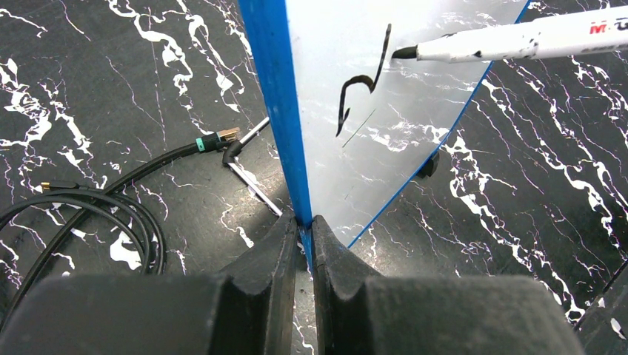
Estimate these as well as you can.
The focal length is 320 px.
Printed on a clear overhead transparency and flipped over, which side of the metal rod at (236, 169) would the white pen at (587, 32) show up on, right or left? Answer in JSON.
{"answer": "left"}
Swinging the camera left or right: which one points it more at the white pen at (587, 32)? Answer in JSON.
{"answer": "right"}
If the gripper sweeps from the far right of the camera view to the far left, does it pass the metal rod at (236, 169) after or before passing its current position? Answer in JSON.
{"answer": "after"}
